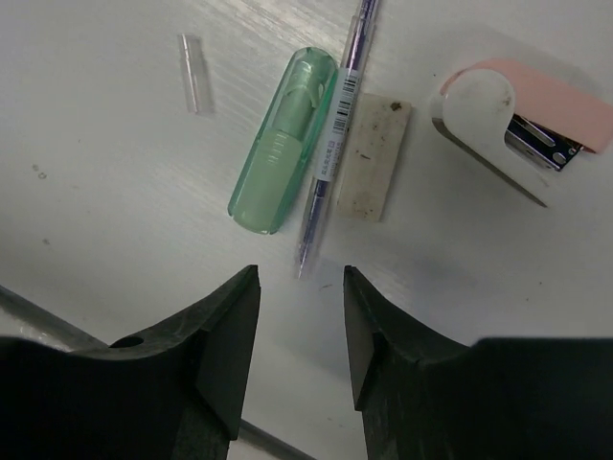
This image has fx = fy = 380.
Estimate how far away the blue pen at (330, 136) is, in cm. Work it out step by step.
Real span ~ 1.1 cm
Edge pixels: (321, 134), (344, 140)
Span in the image = sqrt((344 - 321)**2 + (140 - 134)**2) = 24 px
Distance from the camera = focal length * real span / span in the image = 380 * 1.1 / 24 = 17.4 cm
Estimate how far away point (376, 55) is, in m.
0.158
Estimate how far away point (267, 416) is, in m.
0.229
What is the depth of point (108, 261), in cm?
20.9
